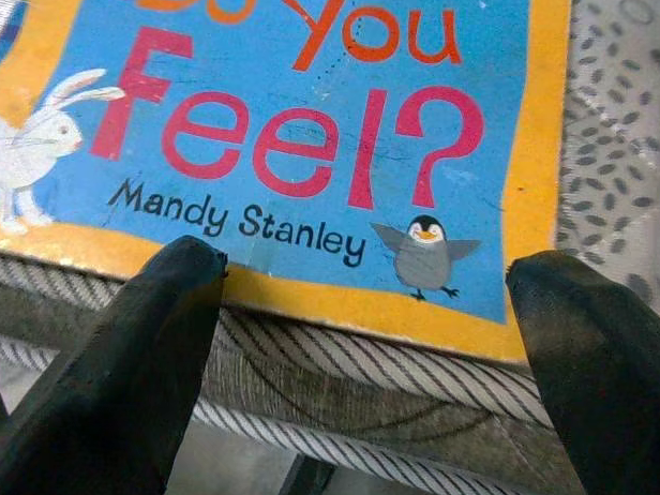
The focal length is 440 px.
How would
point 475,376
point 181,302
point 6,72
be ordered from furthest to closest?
1. point 6,72
2. point 475,376
3. point 181,302

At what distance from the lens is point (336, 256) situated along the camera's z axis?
4.28 inches

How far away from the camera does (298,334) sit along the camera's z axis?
10.7 cm

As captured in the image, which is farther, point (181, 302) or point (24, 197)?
point (24, 197)

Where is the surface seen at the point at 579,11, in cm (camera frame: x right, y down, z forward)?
(7.5, -7.1, 13.1)

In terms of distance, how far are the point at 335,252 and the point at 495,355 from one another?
45 millimetres

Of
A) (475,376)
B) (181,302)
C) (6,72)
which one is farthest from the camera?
(6,72)

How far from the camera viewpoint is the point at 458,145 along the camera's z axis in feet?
0.385

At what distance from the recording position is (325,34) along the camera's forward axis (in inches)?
5.04

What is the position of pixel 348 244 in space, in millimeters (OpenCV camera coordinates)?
(5, -1, 109)

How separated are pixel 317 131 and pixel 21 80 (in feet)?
0.285

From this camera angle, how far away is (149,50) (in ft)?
0.418

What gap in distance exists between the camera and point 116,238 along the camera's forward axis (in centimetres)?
11.1

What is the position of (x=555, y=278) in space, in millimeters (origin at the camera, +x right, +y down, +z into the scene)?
(42, 6, 83)

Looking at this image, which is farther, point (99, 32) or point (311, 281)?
point (99, 32)

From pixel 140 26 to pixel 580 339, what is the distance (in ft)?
0.456

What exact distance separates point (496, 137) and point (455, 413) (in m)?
0.072

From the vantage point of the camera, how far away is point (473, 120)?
120 mm

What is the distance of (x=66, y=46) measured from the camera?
0.129m

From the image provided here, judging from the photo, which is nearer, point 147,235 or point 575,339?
point 575,339

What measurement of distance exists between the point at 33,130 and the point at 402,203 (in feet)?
0.336

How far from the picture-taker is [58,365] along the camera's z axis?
0.060m

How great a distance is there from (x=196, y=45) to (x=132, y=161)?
4.0 centimetres
